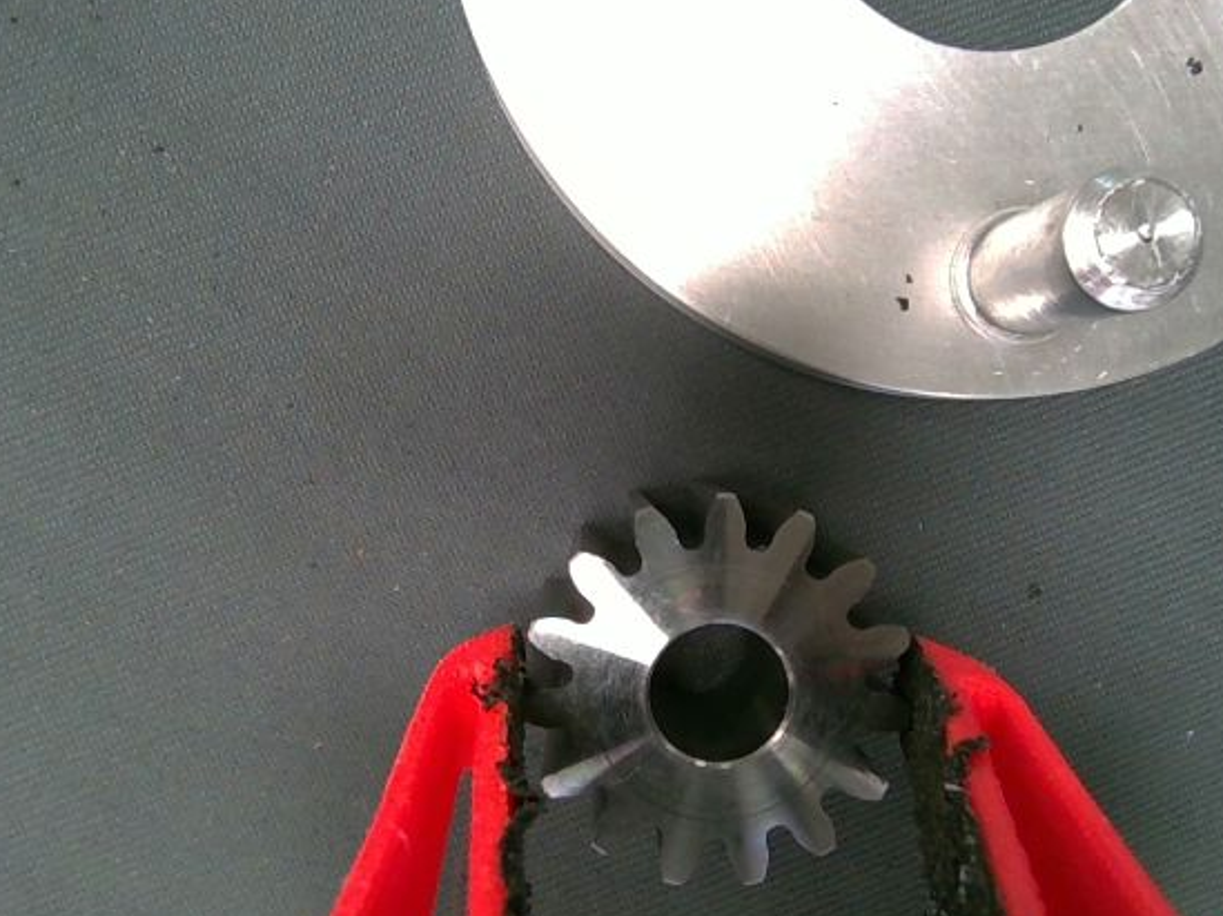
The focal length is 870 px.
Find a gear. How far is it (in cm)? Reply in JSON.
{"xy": [716, 703], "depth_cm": 9.5}
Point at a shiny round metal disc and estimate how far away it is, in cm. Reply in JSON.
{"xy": [800, 166], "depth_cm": 10.8}
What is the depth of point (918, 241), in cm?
10.9
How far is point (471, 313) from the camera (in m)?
0.112
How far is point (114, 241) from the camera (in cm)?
10.9
